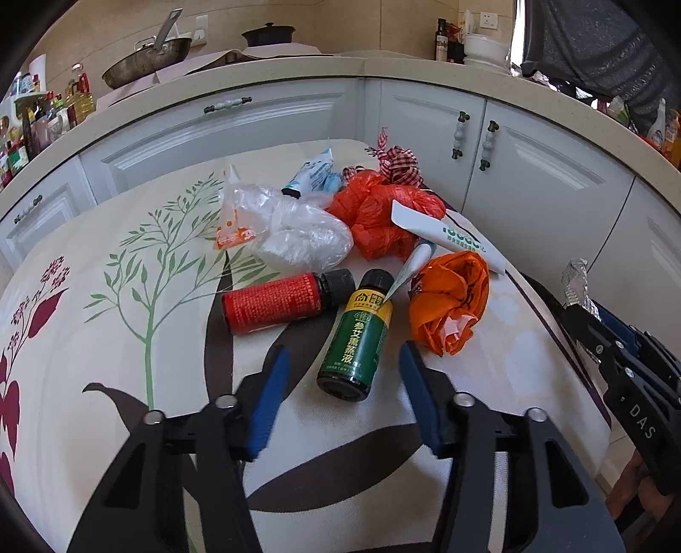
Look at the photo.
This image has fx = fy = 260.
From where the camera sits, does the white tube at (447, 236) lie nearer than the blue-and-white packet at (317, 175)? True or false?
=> True.
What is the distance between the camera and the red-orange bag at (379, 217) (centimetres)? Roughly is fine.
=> About 17cm.
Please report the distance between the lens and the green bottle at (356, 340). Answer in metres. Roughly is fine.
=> About 0.11m.
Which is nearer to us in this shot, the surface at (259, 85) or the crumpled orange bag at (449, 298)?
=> The crumpled orange bag at (449, 298).
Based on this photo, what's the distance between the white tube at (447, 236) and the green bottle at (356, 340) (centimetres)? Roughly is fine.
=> About 9cm.
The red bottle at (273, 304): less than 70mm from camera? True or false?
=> False.
